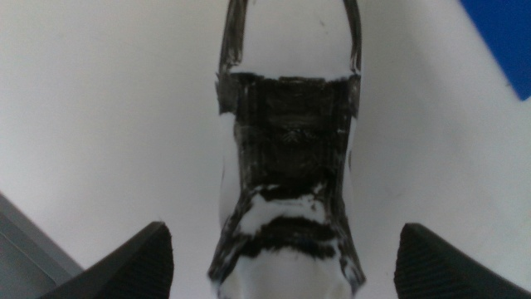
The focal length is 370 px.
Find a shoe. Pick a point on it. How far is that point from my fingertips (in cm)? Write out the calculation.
Where the fingertips would meet: at (283, 252), depth ≈ 11.9 cm
Shoe: at (285, 158), depth ≈ 10.7 cm
Forward = object depth − fingertip depth = 10.7 − 11.9 = -1.2 cm
Right of the fingertips ≈ 0.0 cm
Down from the fingertips ≈ -3.0 cm
Straight-line distance = √(forward² + right² + down²) = √((-1.2)² + 0.0² + (-3.0)²) = 3.2 cm
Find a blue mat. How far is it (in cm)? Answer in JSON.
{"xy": [502, 37], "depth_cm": 14.7}
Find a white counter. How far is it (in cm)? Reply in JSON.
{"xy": [109, 124], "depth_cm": 15.5}
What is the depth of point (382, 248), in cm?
16.6
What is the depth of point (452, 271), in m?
0.09
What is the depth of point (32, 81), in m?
0.15
